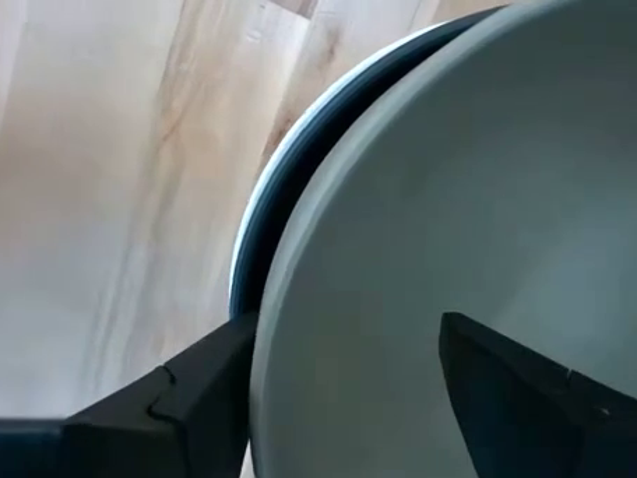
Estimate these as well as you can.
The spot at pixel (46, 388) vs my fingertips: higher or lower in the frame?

Lower.

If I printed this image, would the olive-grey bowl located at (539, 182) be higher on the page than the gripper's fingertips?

Yes.

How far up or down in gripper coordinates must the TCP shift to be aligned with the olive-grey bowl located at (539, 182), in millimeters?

33 mm up.

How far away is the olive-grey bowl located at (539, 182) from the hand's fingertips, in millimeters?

61 mm.

